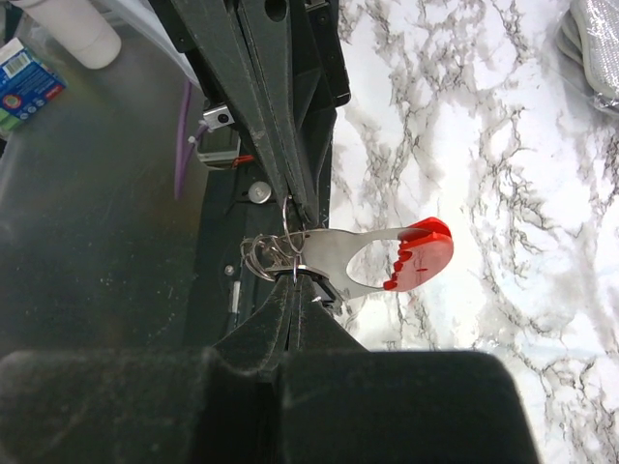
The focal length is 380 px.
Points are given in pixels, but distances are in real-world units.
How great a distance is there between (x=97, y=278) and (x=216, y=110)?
385 mm

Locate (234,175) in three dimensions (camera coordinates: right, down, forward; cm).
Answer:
(-9.9, -7.5, 48.6)

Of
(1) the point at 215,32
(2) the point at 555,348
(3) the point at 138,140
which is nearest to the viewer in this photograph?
(1) the point at 215,32

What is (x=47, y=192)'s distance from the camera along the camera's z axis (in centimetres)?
55.8

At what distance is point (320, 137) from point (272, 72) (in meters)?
0.049

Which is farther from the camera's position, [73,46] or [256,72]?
[73,46]

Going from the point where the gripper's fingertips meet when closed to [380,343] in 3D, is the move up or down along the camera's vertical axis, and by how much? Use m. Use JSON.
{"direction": "down", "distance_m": 0.090}

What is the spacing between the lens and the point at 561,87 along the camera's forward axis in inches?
16.75

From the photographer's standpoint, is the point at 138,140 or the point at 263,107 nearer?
the point at 263,107

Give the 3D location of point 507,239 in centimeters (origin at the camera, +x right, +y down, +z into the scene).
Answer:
(19.9, 0.5, 38.5)

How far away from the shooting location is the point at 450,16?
0.495 meters

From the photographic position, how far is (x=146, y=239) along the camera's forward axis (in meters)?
0.488

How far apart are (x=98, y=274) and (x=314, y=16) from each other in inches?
17.78

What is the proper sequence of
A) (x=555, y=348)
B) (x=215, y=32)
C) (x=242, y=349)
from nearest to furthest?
(x=242, y=349), (x=215, y=32), (x=555, y=348)

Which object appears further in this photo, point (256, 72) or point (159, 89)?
point (159, 89)

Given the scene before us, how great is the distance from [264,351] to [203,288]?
1.274 feet

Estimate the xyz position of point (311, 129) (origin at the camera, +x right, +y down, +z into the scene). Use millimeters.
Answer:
(0, -51, 184)

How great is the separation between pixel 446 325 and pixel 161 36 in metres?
0.398

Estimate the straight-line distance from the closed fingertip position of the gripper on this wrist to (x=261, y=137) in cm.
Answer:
5.8

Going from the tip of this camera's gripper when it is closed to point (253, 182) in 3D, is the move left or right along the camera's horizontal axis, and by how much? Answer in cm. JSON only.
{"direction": "left", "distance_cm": 6.6}

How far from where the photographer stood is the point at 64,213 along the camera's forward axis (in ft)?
1.762

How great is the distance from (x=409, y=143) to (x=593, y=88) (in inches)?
7.27

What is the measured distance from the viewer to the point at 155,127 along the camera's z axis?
0.550 m

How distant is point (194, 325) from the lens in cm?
43.2

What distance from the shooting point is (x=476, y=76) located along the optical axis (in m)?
0.456

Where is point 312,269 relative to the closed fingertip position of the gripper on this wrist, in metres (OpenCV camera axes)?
(0.006, -0.006, 0.003)

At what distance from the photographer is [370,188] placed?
439 mm
